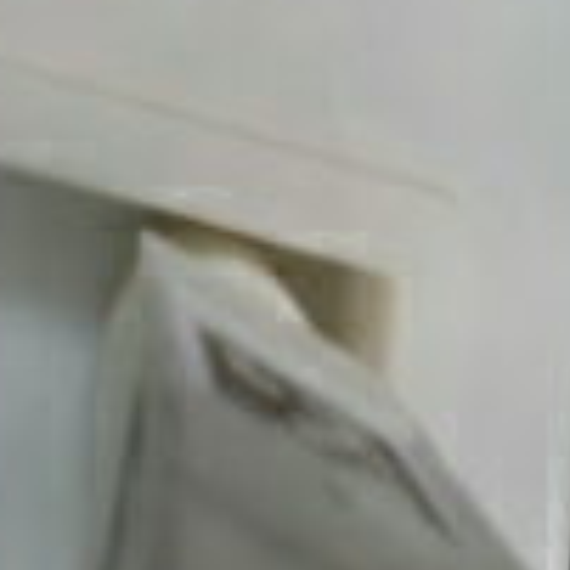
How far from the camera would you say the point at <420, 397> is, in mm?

Looks like 113 mm.

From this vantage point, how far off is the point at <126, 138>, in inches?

Its depth is about 4.0 in.

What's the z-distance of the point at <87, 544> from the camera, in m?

About 0.128 m.

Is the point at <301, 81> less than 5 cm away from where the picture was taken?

no

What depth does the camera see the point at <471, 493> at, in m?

The depth is 0.115 m.

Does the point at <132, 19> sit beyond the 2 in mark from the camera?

yes

